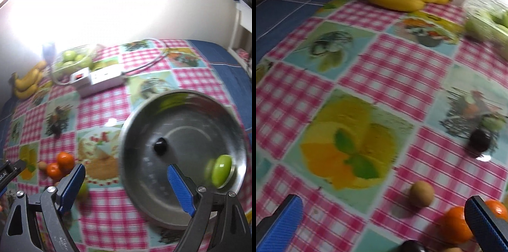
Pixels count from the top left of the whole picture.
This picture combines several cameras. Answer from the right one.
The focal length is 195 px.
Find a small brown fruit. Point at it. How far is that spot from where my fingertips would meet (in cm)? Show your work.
Where the fingertips would meet: at (381, 189), depth: about 13.1 cm
Small brown fruit: at (421, 194), depth: about 16.9 cm
Ahead = object depth - fingertip depth = 16.9 - 13.1 = 3.8 cm
Right of the fingertips: about 3.6 cm
Down from the fingertips: about 1.5 cm
Distance = sqrt(ahead^2 + right^2 + down^2) = sqrt(3.8^2 + 3.6^2 + 1.5^2) = 5.4 cm
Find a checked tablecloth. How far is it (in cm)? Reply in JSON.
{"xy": [388, 81], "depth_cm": 24.4}
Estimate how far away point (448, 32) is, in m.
0.291
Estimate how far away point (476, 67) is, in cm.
25.4
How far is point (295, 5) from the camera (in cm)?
34.8
